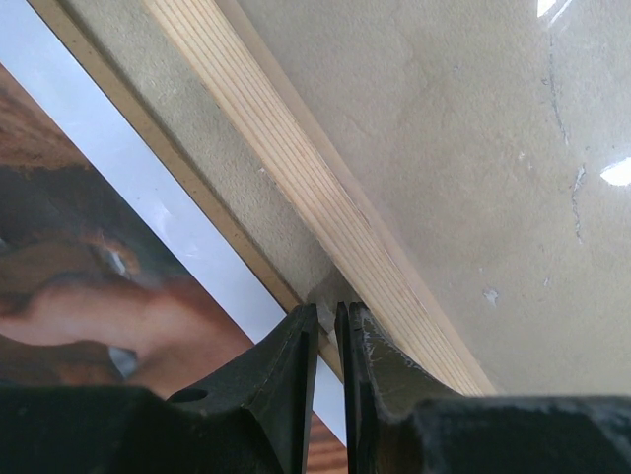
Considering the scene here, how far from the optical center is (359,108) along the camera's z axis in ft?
0.44

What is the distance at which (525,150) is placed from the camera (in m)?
0.14

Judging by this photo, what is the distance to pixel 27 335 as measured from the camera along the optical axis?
5.82 inches

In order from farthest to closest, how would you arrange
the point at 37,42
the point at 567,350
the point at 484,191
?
the point at 567,350 → the point at 484,191 → the point at 37,42

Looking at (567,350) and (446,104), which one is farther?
(567,350)

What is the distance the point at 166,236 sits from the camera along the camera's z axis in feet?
0.46

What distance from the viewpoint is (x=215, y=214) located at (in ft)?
0.46

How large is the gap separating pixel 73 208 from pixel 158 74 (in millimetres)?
48

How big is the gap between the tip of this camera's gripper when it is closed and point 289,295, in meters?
0.02

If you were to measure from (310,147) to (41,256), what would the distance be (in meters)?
0.09

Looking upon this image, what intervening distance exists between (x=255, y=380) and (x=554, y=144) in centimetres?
12.8

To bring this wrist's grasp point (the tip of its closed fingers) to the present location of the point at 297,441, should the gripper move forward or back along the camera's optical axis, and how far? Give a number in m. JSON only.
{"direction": "back", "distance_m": 0.048}

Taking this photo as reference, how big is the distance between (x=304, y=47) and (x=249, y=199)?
5.0 cm

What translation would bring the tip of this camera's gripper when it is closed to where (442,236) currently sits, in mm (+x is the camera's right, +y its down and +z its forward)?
(40, -27, 1)

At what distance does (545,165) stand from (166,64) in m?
0.13

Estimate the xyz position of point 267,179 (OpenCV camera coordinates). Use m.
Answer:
(-0.015, -0.019, 0.139)

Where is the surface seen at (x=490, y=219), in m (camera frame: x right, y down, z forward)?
(0.063, -0.006, 0.148)

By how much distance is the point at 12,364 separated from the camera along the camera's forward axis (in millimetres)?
151

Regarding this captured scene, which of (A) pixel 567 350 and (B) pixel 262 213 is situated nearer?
(B) pixel 262 213

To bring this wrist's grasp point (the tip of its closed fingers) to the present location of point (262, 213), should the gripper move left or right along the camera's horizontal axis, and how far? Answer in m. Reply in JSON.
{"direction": "left", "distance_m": 0.023}

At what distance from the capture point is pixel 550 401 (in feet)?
0.10

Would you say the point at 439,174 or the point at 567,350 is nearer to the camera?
the point at 439,174

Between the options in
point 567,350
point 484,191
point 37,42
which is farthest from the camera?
point 567,350

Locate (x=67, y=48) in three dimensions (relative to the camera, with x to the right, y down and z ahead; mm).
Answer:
(-68, -52, 122)

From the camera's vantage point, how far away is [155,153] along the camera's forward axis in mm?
133

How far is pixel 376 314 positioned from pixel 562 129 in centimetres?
9.1

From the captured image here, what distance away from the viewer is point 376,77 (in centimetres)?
13.1
